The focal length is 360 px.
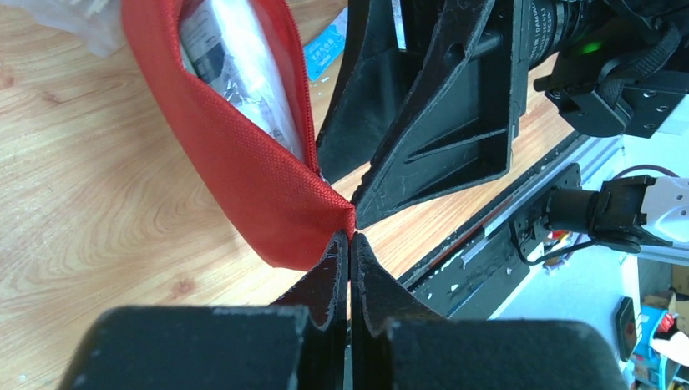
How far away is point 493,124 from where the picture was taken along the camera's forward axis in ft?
0.535

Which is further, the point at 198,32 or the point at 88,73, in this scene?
the point at 88,73

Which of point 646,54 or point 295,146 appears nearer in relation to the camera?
point 295,146

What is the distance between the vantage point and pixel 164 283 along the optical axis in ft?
0.827

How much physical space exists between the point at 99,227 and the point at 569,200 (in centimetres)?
54.4

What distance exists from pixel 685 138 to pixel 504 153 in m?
0.689

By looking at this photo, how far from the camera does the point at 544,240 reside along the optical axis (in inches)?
21.06

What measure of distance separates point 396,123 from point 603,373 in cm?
12.9

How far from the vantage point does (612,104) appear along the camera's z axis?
21.6 centimetres

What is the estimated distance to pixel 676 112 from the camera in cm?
21.4

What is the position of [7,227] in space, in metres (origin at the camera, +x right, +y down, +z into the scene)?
(-0.189, 0.018, 0.204)

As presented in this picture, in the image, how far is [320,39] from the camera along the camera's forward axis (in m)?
0.298

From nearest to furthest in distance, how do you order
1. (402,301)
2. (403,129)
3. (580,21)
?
(402,301), (403,129), (580,21)

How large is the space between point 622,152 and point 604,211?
337 mm

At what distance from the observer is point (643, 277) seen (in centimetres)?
329.1

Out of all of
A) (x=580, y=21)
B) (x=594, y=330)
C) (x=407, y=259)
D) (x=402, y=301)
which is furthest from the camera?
(x=407, y=259)

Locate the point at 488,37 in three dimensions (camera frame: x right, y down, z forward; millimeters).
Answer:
(57, -62, 139)

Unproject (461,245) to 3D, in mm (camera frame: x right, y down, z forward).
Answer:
(142, 61, 434)

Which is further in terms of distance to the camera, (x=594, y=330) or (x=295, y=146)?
(x=295, y=146)

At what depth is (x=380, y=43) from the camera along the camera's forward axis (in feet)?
0.600

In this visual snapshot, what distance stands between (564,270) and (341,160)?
21.99 inches

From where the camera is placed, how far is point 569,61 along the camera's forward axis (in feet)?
0.748

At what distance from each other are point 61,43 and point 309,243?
0.624 feet
